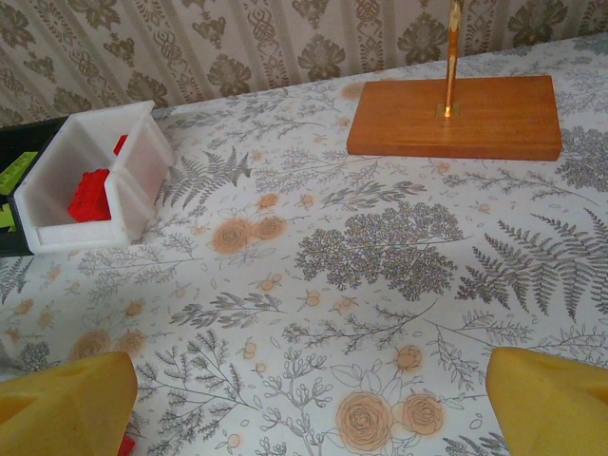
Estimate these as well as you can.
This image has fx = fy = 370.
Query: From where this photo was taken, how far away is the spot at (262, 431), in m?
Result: ~0.272 meters.
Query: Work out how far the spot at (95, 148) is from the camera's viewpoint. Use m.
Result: ~0.495 meters.
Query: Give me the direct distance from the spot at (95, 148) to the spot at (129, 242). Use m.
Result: ~0.189 meters.
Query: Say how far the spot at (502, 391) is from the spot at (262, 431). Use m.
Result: ~0.230 meters.
